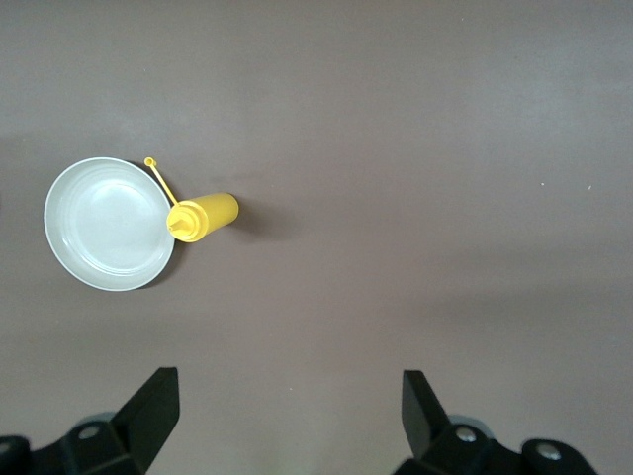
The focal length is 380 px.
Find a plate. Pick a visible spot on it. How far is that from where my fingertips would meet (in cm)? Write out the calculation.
Where the fingertips would meet: pixel (293, 378), depth ≈ 16.4 cm
Plate: pixel (106, 210), depth ≈ 57.5 cm
Ahead = object depth − fingertip depth = 57.5 − 16.4 = 41.1 cm
Right of the fingertips ≈ -31.1 cm
Down from the fingertips ≈ -10.4 cm
Distance = √(ahead² + right² + down²) = √(41.1² + (-31.1)² + (-10.4)²) = 52.6 cm
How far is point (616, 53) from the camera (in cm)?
50.3
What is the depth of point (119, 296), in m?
0.61
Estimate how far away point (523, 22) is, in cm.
50.2
